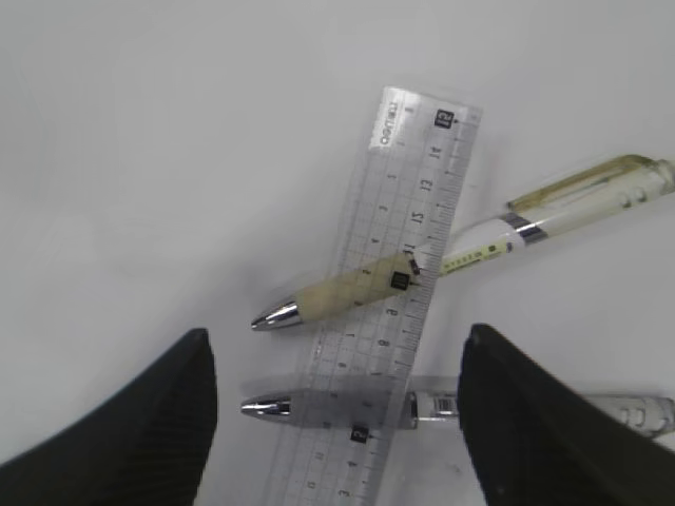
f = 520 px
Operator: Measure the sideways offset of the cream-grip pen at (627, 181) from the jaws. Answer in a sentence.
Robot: Measured left/right from the fingertips, the cream-grip pen at (627, 181) sits 89 millimeters right.
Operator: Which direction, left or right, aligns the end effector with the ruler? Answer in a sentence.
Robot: Relative to my fingers, the ruler is on my right.
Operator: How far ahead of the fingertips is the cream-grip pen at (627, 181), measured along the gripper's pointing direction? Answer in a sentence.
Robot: The forward offset of the cream-grip pen at (627, 181) from the gripper's fingertips along the gripper's pointing direction is 47 millimeters.
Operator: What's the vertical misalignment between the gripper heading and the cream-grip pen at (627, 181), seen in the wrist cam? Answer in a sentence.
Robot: Viewed through the wrist-mounted camera, the cream-grip pen at (627, 181) is displaced vertically from the gripper's boresight by 22 millimeters up.
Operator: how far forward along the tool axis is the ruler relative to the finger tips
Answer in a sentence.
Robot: Along the tool axis, the ruler sits beyond the tool tip by 45 millimeters.
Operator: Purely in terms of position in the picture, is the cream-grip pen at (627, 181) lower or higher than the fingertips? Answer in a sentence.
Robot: In the picture, the cream-grip pen at (627, 181) appears higher than the fingertips.
